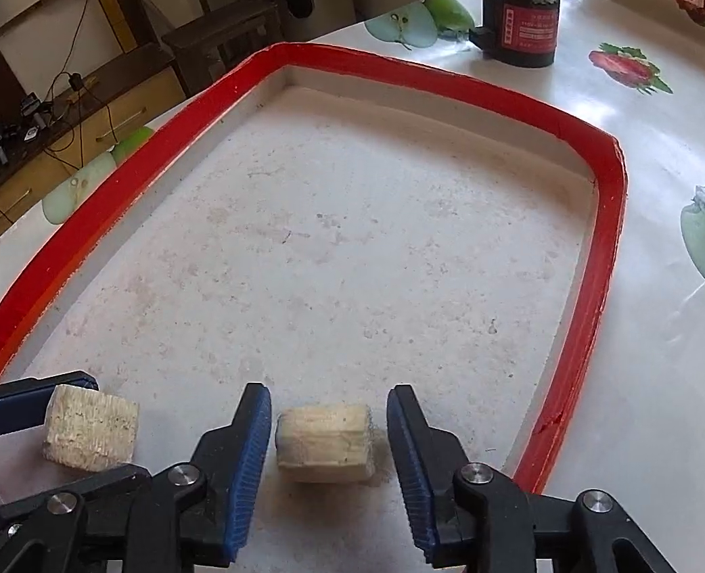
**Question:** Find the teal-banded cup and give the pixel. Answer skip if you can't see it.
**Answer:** skip

